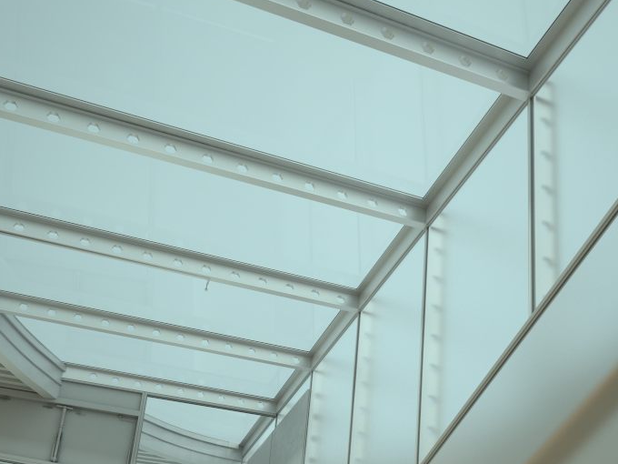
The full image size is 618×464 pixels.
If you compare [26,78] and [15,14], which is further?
[26,78]

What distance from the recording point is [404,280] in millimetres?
7733

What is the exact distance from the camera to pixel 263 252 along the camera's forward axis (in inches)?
333

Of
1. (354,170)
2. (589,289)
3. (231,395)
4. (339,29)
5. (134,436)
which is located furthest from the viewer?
(231,395)

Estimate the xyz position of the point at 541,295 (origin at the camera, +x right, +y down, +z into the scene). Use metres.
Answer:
(1.50, 0.38, 5.08)

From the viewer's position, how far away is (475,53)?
6.20m

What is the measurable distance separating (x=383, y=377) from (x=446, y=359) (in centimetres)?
141

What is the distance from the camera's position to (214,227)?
8.15 m

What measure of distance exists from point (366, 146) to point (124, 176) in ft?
7.25

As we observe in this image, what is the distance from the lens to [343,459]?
7.98 metres

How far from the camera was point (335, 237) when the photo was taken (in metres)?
8.17

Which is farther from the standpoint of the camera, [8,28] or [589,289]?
[8,28]

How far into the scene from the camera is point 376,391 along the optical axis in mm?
7587

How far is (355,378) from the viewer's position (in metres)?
8.35

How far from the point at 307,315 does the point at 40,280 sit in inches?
118

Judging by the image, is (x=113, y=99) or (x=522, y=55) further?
(x=113, y=99)

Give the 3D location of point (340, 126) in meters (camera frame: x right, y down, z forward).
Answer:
(0.27, -0.80, 6.93)

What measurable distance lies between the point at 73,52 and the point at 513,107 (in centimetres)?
326

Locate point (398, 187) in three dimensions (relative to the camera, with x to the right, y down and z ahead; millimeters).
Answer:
(817, -378, 7497)

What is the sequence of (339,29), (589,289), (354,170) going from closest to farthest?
(589,289) < (339,29) < (354,170)

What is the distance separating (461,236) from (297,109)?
1.63 metres

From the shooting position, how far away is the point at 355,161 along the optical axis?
7247 mm

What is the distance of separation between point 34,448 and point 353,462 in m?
4.89
